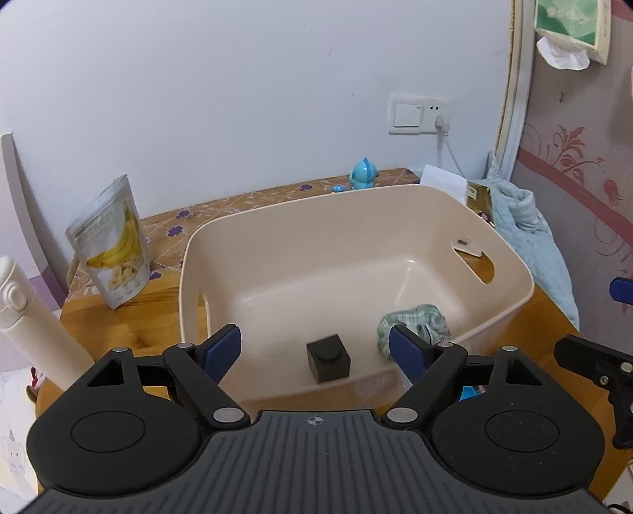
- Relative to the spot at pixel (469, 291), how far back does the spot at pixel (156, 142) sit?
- approx. 141 millimeters
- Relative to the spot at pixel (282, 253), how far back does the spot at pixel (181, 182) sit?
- approx. 173 millimeters
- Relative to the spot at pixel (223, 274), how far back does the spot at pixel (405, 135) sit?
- approx. 283 millimeters
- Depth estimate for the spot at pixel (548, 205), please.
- approx. 619 millimeters
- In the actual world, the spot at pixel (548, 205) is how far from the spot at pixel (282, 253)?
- approx. 747 millimeters
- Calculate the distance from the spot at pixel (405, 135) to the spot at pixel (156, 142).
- approx. 528 millimeters
